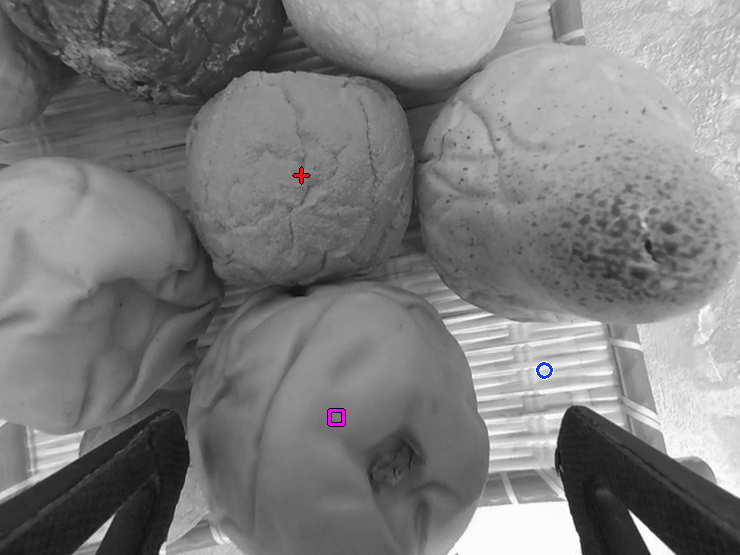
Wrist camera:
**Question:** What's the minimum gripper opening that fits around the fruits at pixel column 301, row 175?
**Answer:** approximately 54 millimetres

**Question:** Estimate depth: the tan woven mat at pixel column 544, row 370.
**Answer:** approximately 141 millimetres

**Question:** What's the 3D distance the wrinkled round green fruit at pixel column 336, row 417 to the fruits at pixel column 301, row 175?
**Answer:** approximately 48 millimetres

